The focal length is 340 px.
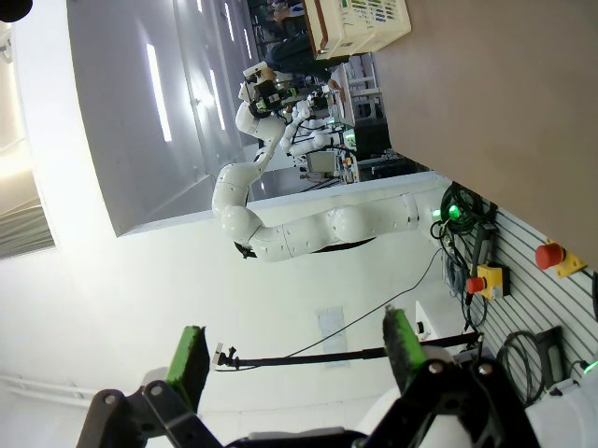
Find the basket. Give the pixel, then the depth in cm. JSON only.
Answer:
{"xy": [360, 23], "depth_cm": 62.7}

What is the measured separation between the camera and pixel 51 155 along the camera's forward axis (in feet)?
6.337

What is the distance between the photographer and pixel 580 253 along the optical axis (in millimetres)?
282

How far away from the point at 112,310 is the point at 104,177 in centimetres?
104.1

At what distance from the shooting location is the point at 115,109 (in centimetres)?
230.6

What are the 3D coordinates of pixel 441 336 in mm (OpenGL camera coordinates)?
(481, -358, -1022)

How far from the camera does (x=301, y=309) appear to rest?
7.341 ft

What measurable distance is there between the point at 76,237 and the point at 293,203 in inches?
65.68

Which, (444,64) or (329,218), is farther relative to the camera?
(329,218)

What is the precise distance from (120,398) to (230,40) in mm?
6573

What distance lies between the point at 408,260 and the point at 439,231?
1.180 meters

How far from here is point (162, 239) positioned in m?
2.144

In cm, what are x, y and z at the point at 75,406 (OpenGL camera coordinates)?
(-232.0, -183.1, -257.3)

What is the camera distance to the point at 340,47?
28.84 inches

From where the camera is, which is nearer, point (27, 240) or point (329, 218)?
point (329, 218)

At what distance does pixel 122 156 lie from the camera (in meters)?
2.416

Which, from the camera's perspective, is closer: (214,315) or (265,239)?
(265,239)

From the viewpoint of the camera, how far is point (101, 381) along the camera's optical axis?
8.408 feet
